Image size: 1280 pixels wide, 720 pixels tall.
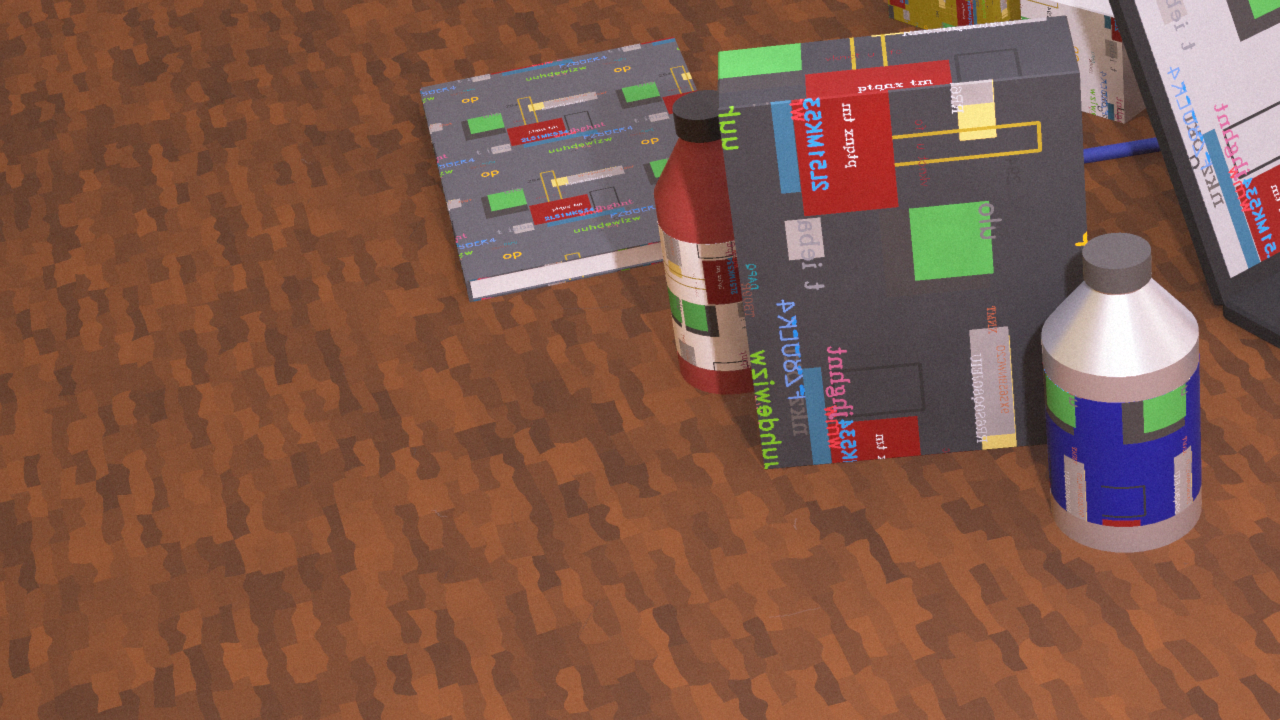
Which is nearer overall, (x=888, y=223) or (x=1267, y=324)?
(x=888, y=223)

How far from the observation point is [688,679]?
3.930ft

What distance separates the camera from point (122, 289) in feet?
5.076

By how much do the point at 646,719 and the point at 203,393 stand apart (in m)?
0.384

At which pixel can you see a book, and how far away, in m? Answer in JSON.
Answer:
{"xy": [557, 165], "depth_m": 1.572}

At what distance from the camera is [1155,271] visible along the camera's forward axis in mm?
1421

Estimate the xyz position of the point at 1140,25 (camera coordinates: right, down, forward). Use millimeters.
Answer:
(252, -168, 1344)

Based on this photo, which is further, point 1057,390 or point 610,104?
point 610,104

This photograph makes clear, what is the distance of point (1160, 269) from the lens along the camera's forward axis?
1422 mm

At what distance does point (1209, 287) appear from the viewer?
1.373m

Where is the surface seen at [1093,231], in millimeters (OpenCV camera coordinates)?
(248, -70, 1462)

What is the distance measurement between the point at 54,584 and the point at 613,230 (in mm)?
377

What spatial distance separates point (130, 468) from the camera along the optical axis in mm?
1394

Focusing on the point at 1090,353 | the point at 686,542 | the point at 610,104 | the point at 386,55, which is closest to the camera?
the point at 1090,353

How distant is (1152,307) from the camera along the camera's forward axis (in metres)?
1.181

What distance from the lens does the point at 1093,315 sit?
3.879 ft

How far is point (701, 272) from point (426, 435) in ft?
0.558

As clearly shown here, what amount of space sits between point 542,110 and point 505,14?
6.69 inches
